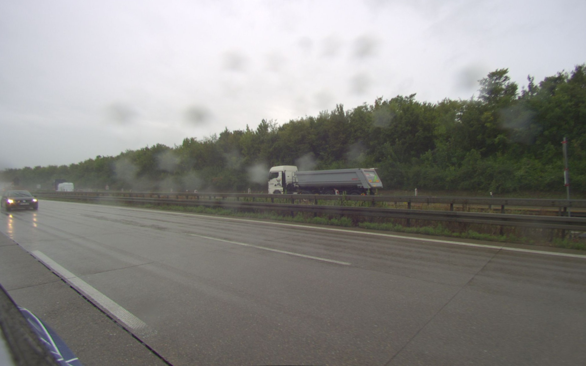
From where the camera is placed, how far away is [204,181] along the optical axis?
6045 cm

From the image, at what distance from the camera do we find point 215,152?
63839 millimetres

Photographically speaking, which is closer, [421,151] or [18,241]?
[18,241]

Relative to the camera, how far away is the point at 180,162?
71899 mm

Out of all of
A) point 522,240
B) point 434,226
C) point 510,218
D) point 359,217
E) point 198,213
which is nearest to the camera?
point 522,240

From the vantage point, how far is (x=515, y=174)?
28.1 m

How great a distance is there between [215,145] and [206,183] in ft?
31.6

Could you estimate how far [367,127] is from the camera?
40453mm

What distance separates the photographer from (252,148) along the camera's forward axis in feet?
194

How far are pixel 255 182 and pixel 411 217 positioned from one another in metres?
40.8

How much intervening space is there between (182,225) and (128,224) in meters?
2.43

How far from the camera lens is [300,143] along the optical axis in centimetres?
4661

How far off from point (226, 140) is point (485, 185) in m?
47.1

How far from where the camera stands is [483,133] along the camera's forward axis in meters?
31.8

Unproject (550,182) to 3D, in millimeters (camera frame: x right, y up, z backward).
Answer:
(22920, -63, -26677)

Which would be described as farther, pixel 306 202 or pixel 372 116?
pixel 372 116

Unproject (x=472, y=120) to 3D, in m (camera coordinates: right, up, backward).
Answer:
(19.62, 6.34, -32.42)

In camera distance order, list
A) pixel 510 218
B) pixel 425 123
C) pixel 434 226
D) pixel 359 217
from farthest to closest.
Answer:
pixel 425 123 → pixel 359 217 → pixel 434 226 → pixel 510 218

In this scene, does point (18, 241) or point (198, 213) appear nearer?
point (18, 241)

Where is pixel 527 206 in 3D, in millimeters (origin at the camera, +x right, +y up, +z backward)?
(6918, -701, -8820)

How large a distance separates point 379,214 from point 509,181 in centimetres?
2410

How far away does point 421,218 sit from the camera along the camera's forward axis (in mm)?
10142

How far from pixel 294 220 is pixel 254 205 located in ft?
10.3
